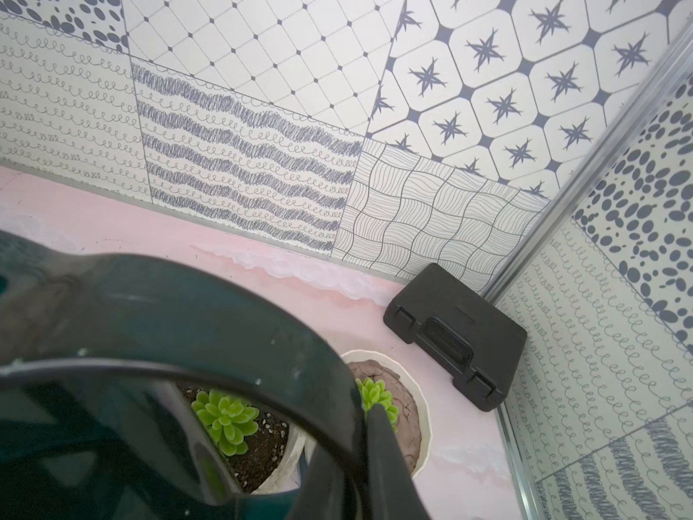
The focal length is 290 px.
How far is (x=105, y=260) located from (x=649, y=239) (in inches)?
23.04

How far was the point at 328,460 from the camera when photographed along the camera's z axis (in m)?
0.071

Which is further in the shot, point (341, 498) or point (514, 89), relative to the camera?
point (514, 89)

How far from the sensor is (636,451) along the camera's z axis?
0.358m

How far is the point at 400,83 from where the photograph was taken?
47.0 centimetres

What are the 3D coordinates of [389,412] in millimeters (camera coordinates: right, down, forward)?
(47, 154, 318)

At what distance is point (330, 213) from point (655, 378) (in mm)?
549

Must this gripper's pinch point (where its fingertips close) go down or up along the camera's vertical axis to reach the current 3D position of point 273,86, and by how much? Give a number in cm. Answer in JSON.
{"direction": "up", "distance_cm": 32.4}

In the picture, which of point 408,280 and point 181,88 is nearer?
point 181,88

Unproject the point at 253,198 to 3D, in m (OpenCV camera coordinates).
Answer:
(-0.198, -0.123, 0.622)

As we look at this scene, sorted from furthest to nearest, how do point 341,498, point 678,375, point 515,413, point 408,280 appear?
point 408,280 > point 515,413 > point 678,375 > point 341,498

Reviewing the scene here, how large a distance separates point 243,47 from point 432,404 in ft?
2.042

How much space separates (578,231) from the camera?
520 millimetres

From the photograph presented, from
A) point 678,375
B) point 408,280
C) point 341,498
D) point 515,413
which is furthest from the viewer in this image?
point 408,280

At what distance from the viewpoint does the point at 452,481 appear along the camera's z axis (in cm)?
41.0

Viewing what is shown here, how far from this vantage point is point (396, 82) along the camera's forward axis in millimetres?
469

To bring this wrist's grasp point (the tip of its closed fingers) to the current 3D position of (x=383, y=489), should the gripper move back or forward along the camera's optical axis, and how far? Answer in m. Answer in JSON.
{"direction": "back", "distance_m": 0.033}

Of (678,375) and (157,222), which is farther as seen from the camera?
(157,222)

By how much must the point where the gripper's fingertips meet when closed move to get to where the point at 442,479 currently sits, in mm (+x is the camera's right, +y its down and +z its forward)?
(133, 236, 313)

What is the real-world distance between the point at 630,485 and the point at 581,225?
0.364 meters

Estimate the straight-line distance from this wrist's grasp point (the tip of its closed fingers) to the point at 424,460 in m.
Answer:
0.255

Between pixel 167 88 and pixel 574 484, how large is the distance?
87.7 centimetres

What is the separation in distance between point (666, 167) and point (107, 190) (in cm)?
100.3

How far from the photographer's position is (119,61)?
493 millimetres

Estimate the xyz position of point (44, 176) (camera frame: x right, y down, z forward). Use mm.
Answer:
(-637, -165, 623)

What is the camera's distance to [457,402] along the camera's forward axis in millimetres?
500

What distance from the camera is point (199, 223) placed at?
64.8 cm
